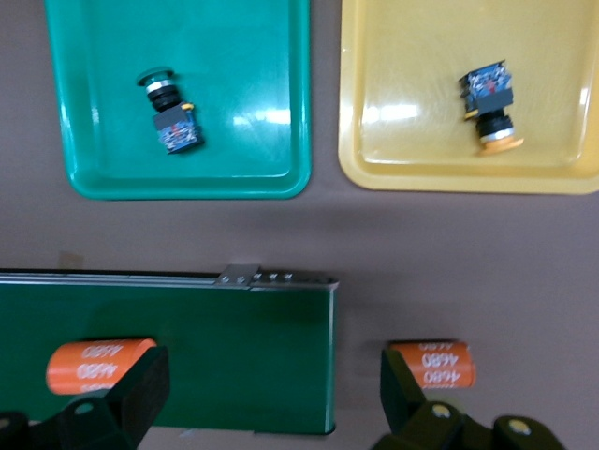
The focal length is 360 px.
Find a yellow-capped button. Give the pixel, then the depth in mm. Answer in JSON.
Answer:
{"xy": [489, 103], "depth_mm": 328}

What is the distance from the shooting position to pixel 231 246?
400 mm

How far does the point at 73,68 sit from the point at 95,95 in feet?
0.097

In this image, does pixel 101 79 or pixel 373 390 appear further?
pixel 373 390

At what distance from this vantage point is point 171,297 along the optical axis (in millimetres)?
338

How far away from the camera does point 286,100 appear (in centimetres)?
36.7

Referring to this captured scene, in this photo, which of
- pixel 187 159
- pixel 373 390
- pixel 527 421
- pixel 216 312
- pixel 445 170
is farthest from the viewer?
pixel 373 390

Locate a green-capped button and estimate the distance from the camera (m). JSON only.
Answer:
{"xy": [168, 112], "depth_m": 0.350}

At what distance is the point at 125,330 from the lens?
0.348 meters

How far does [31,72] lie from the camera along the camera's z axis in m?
0.381

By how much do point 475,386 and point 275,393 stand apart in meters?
0.233

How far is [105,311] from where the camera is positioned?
34.6 cm

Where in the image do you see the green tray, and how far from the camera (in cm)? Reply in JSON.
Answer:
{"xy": [103, 56], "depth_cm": 37.2}

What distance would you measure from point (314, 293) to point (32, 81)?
372 millimetres

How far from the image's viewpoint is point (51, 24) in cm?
34.6

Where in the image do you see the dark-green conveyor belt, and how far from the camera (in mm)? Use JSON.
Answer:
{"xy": [235, 366], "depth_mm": 347}

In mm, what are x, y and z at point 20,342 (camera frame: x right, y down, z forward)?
(-281, 116, 358)

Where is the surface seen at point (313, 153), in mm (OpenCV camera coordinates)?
(12, -76, 375)

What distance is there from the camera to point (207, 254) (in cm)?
40.4

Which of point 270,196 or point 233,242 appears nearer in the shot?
point 270,196

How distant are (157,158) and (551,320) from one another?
1.509ft

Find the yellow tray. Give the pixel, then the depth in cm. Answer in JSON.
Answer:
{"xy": [393, 159], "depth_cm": 37.0}
